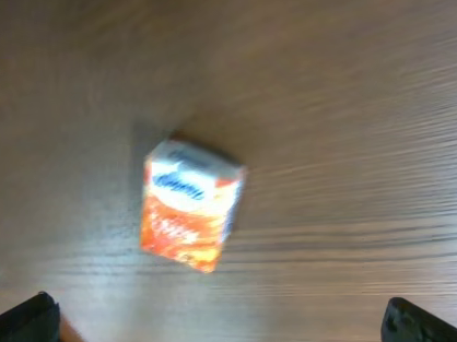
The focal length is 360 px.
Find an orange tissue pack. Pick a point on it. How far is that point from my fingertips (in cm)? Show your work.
Where the fingertips would meet: at (218, 314), depth ≈ 9.5 cm
Orange tissue pack: at (194, 179), depth ≈ 20.0 cm
Forward = object depth - fingertip depth = 20.0 - 9.5 = 10.5 cm
Right of the fingertips ≈ -1.4 cm
Down from the fingertips ≈ -3.8 cm
Distance = √(forward² + right² + down²) = √(10.5² + (-1.4)² + (-3.8)²) = 11.3 cm
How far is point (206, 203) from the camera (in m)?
0.205
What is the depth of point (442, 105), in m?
0.162
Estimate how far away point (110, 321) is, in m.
0.354
